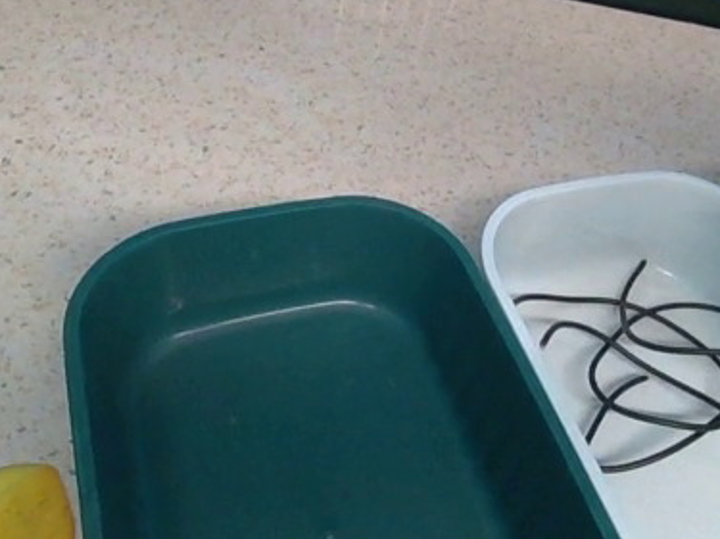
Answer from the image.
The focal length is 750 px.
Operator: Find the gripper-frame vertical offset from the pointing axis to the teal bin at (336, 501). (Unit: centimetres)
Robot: down by 16.4 centimetres
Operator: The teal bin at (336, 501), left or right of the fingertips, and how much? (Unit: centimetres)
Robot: left by 4.2 centimetres
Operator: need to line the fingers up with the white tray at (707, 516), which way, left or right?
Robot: right
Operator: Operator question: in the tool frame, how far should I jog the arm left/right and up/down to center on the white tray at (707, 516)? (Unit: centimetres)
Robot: right by 12.2 centimetres, then down by 19.2 centimetres
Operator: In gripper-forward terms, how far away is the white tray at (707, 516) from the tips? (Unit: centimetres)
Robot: 17.6 centimetres
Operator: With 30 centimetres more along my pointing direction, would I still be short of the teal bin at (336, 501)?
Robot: no
